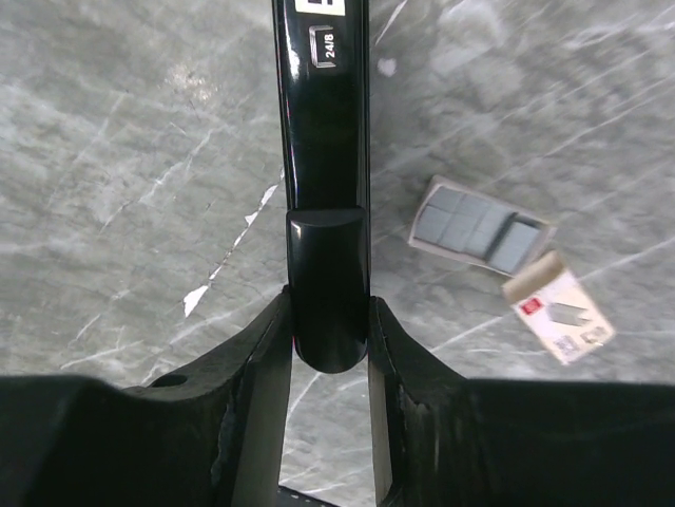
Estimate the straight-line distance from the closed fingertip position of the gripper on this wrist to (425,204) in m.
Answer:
0.062

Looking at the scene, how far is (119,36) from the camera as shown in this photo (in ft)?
0.479

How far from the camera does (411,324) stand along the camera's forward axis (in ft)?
0.723

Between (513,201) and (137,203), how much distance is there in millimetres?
165

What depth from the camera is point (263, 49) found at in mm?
150

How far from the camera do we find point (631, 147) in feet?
0.572

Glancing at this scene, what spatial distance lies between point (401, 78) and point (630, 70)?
0.291 feet

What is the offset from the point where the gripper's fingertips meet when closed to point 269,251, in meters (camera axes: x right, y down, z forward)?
(-0.030, -0.018, 0.045)

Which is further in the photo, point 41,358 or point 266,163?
point 41,358

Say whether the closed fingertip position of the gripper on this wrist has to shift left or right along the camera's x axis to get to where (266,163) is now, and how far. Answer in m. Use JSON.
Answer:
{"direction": "left", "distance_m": 0.027}

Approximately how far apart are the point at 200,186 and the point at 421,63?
0.101 m

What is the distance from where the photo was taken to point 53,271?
195mm

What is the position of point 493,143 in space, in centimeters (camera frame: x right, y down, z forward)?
(6.1, -4.5, 17.1)

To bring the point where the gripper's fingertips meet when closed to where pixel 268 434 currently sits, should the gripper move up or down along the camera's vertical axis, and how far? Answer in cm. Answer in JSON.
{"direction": "down", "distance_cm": 2.2}

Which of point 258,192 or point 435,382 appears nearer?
point 435,382

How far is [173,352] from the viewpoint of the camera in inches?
8.81

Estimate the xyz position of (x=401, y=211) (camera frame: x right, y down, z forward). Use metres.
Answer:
(0.025, -0.018, 0.186)

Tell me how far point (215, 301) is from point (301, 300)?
0.286 feet

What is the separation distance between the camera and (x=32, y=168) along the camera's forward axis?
6.65 inches

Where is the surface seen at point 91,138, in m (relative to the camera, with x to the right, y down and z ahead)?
(-0.101, -0.045, 0.164)

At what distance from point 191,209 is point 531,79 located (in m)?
0.149

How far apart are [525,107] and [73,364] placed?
25.9 cm

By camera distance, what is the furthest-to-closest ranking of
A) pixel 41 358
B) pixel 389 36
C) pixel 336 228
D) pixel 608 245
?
pixel 41 358
pixel 608 245
pixel 389 36
pixel 336 228

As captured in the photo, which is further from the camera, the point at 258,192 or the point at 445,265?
the point at 445,265

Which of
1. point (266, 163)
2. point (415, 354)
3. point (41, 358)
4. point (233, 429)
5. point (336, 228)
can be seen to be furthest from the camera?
point (41, 358)

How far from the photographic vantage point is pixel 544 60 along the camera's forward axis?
0.511ft

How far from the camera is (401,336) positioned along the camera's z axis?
0.333 feet
